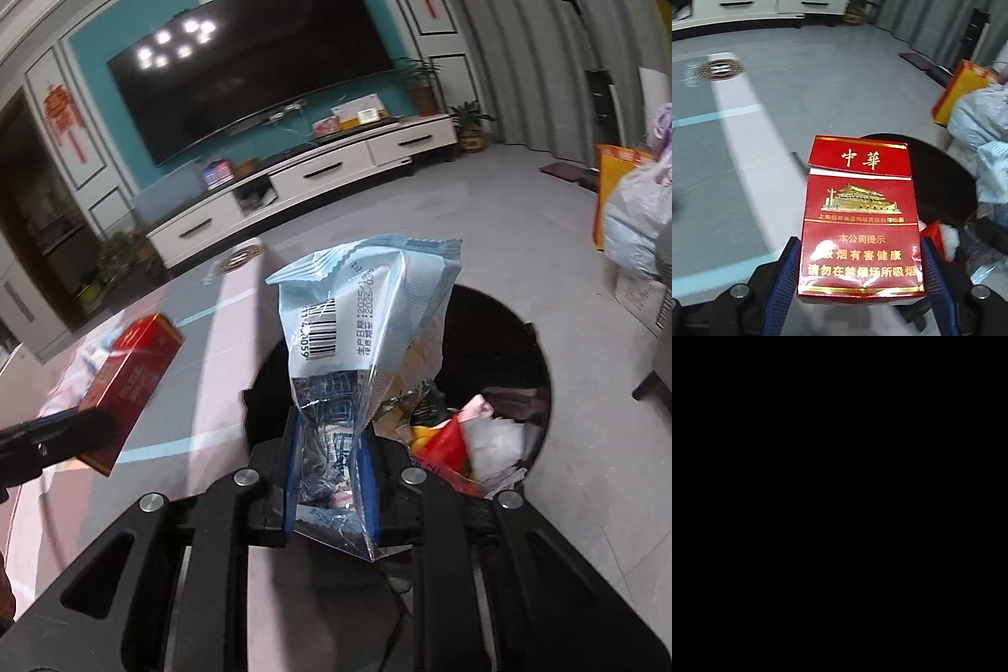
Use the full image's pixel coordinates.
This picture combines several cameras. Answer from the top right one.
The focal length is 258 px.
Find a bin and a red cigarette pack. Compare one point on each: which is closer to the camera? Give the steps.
Bin: at (936, 176), depth ≈ 38.5 cm
Red cigarette pack: at (861, 214), depth ≈ 11.8 cm
Depths: 11.8 < 38.5
Closer: red cigarette pack
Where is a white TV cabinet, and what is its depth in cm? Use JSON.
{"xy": [701, 13], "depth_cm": 117.0}
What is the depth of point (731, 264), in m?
0.188
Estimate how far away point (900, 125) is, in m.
1.165
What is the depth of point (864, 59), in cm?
159.3
